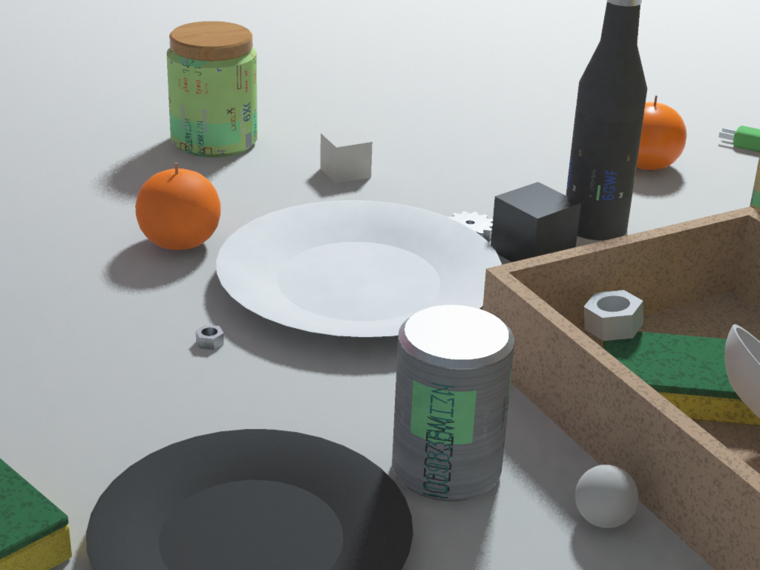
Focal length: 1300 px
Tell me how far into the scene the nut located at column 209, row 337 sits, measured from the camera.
Depth: 999 mm.

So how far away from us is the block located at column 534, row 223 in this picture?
Looks like 1107 mm.

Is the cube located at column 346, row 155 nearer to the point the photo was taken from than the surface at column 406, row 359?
No

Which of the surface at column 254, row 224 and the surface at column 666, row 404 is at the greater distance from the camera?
The farther one is the surface at column 254, row 224.

